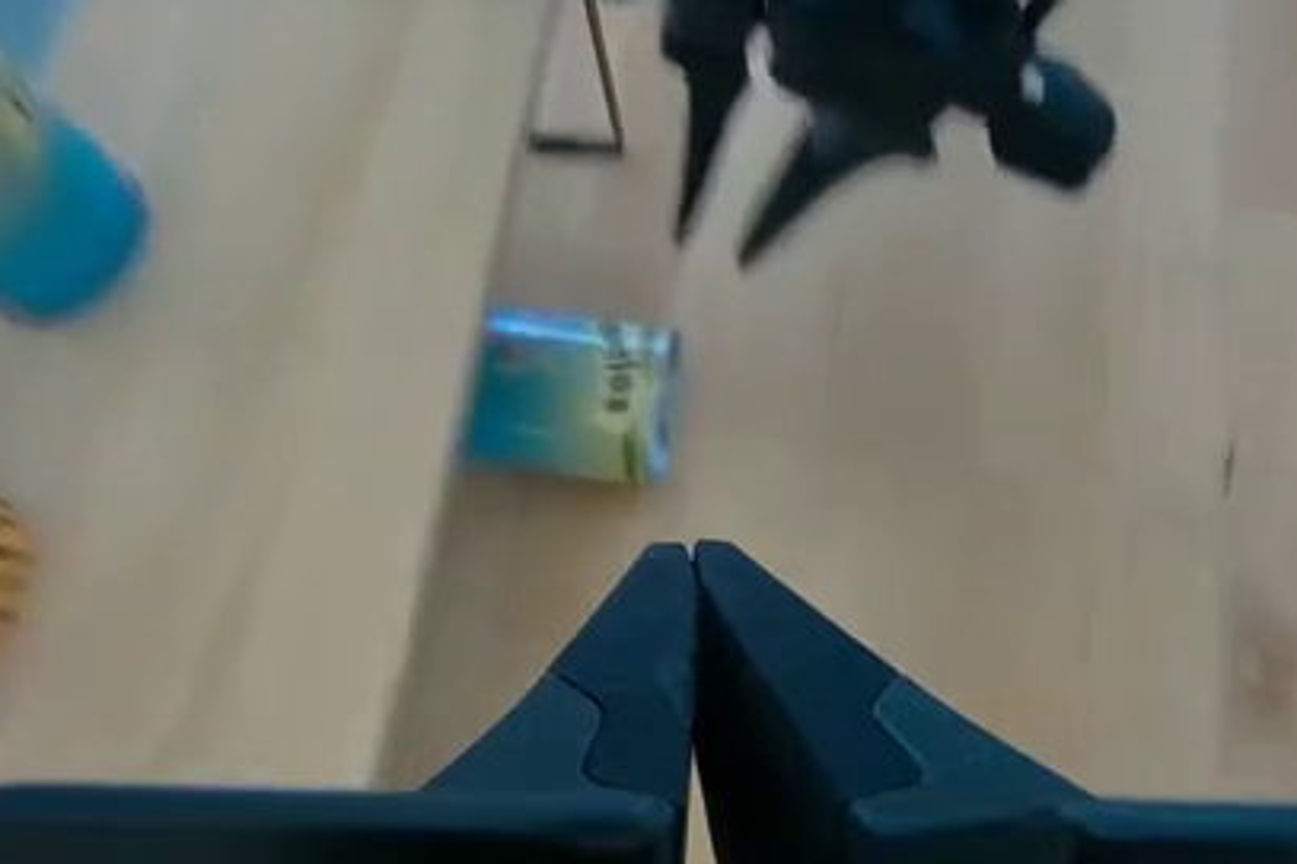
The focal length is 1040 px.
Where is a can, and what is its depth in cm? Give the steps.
Pixel: (581, 377)
Edges: (565, 473), (585, 318)
Size in the image = sqrt((585 - 565)^2 + (473 - 318)^2) = 156 px
Real size ≈ 6.4 cm
Depth = focal length * real size / size in the image = 1040 * 6.4 / 156 = 42.7 cm
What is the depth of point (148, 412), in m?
0.336
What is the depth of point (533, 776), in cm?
5.9
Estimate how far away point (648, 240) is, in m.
0.496
